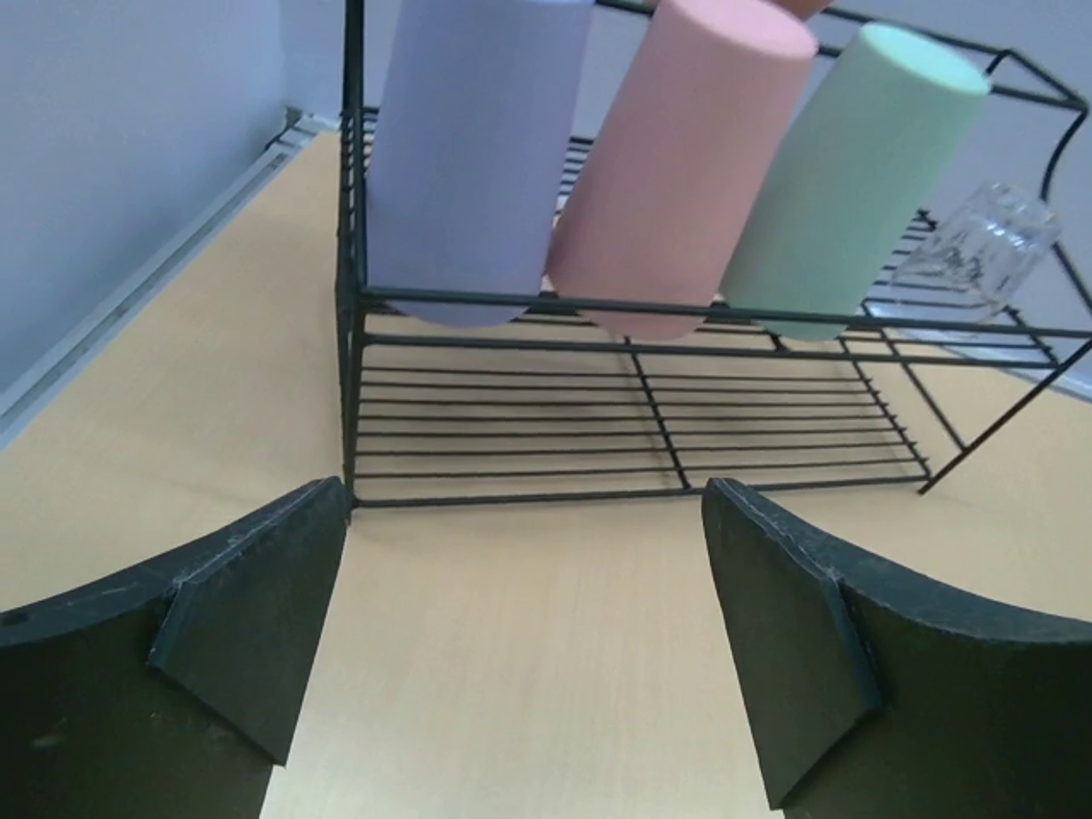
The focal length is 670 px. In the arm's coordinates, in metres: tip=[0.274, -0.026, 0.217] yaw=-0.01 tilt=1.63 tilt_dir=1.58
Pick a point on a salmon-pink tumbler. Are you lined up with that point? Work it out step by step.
Salmon-pink tumbler: pixel (650, 226)
Going straight down, the gripper lands at: (422, 760)
Error right in the picture ~ 0.051 m
Error up in the picture ~ 0.148 m
Picture right, in the arm's axes = (cos(yaw), sin(yaw)) = (cos(-0.01), sin(-0.01)) = (1.000, -0.010)
Picture up, in the arm's axes = (-sin(yaw), cos(yaw)) = (0.010, 1.000)
Move = error right * picture right + error up * picture up = 0.051 * (1.000, -0.010) + 0.148 * (0.010, 1.000) = (0.052, 0.147) m
New position = tip + move = (0.274, -0.026) + (0.052, 0.147) = (0.326, 0.121) m
Length of the move = sqrt(0.052**2 + 0.147**2) = 0.156 m
Lined up (within 0.02 m)? 0.156 >= 0.02, so no
